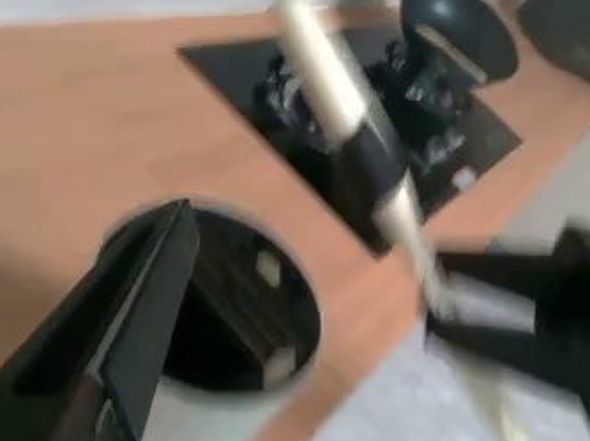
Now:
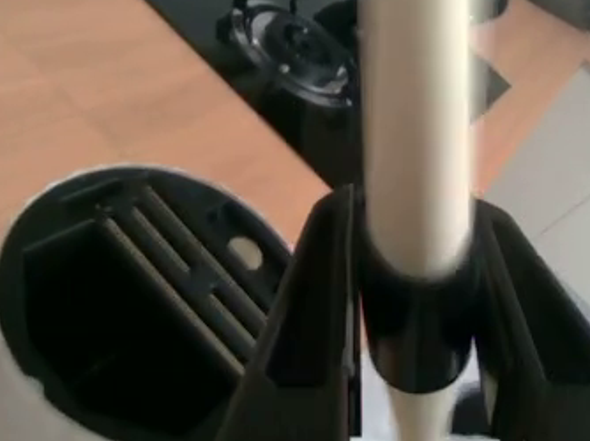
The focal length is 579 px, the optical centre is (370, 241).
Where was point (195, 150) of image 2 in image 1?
[233, 197]
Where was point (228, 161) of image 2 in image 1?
[261, 206]
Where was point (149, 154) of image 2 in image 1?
[195, 199]
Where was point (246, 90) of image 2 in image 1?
[280, 146]
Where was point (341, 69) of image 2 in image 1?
hidden
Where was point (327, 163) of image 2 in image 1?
[347, 209]
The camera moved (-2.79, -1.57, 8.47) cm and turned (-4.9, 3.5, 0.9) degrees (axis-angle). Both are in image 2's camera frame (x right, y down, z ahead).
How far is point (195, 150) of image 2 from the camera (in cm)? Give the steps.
Same point in image 1: (233, 197)
Lens distortion: small
With the camera's turn undone = (233, 197) rotated by (4.9, -3.5, -0.9) degrees = (192, 148)
Parallax in x = 192 − 195 = -3 px, too small to triangulate
Estimated depth ≈ 56.0 cm
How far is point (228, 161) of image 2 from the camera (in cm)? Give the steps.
Same point in image 1: (261, 206)
Lens distortion: small
With the camera's turn undone = (261, 206) rotated by (4.9, -3.5, -0.9) degrees = (222, 157)
Parallax in x = 222 − 228 = -6 px, too small to triangulate
Estimated depth ≈ 57.9 cm
